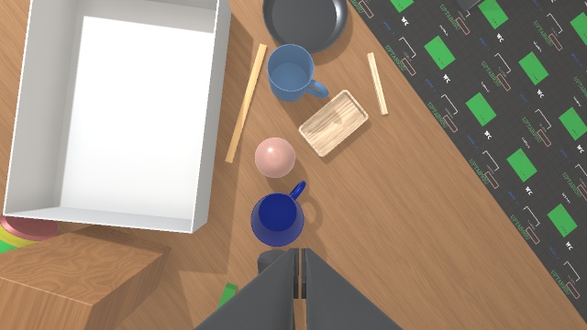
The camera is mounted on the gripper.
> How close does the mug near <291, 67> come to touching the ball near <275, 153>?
approximately 0.070 m
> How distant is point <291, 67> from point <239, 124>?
approximately 0.137 m
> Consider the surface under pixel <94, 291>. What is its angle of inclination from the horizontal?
approximately 90 deg
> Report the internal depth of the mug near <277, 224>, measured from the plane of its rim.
approximately 0.066 m
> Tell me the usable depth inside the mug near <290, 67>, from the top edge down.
approximately 0.063 m
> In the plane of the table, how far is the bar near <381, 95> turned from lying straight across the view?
approximately 76 deg
